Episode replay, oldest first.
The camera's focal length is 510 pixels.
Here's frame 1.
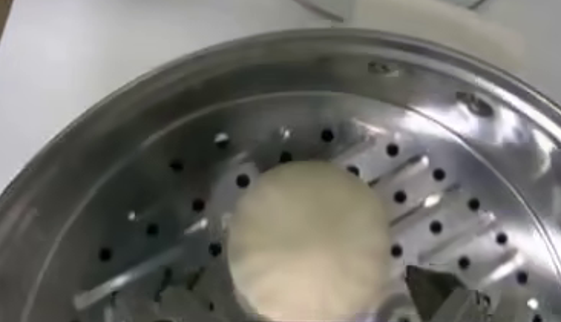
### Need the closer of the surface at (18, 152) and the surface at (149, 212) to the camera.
The surface at (149, 212).

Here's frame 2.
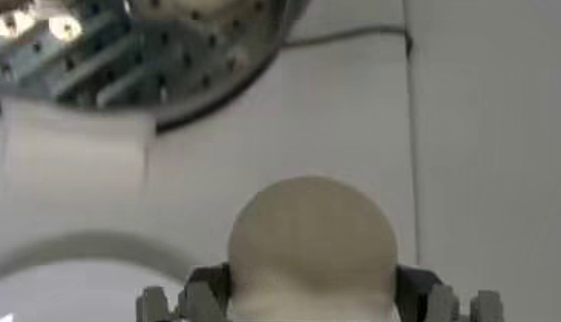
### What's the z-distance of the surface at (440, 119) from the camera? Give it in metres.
Approx. 0.59 m.

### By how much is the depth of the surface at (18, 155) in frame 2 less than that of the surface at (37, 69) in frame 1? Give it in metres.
0.09 m.

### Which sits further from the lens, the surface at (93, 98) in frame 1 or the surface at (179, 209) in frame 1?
The surface at (93, 98) in frame 1.

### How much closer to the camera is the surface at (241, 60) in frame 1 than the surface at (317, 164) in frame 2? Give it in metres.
0.31 m.

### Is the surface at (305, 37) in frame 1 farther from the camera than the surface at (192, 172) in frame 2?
No.

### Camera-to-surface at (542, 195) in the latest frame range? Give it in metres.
Approx. 0.62 m.

